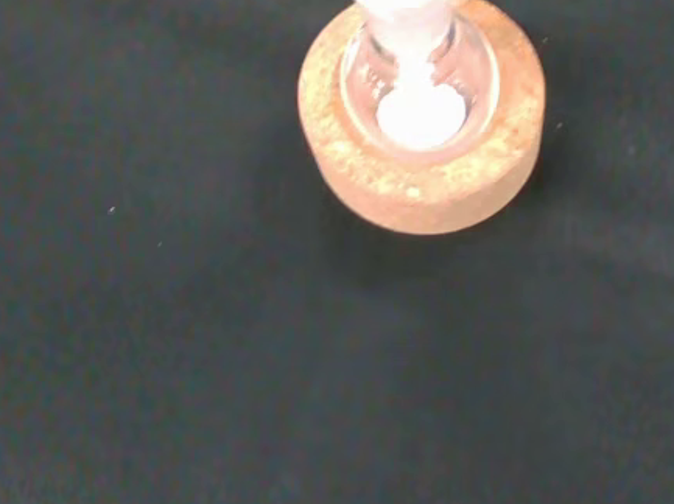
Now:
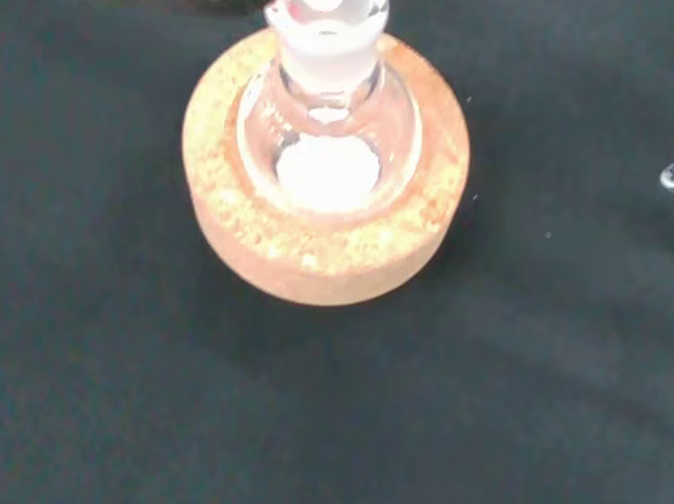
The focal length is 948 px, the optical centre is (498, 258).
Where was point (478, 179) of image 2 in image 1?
[560, 109]
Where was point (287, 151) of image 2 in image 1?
[382, 101]
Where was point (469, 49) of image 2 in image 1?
out of view
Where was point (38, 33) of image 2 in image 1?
[174, 38]
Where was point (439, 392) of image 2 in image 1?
[545, 299]
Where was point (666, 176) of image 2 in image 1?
out of view
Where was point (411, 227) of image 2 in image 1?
[498, 154]
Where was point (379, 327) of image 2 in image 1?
[485, 249]
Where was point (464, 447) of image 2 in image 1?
[572, 344]
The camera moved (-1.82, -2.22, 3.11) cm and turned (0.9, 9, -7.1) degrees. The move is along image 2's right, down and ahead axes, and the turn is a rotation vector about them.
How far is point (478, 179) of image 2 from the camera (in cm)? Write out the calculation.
Same point in image 1: (560, 109)
Lens distortion: small
Corrected for the turn = (560, 109) rotated by (-0.9, -9, 7.1) degrees = (428, 124)
Disparity in y = 124 - 179 = -55 px
Pixels from centre = 124 - 258 = -134 px
Depth = (focal length × move down - pixels from centre × move ahead) / disparity = (948 × (-2.22) - (-134) × 3.11) / (-55) = (-2104.56 - (-416.74)) / (-55) = -1687.82 / (-55) = 30.7 cm
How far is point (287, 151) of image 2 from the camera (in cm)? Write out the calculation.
Same point in image 1: (382, 101)
Lens distortion: small
Corrected for the turn = (382, 101) rotated by (-0.9, -9, 7.1) degrees = (248, 89)
Disparity in y = 89 - 151 = -62 px
Pixels from centre = 89 - 258 = -169 px
Depth = (focal length × move down - pixels from centre × move ahead) / disparity = (948 × (-2.22) - (-169) × 3.11) / (-62) = (-2104.56 - (-525.59)) / (-62) = -1578.97 / (-62) = 25.5 cm
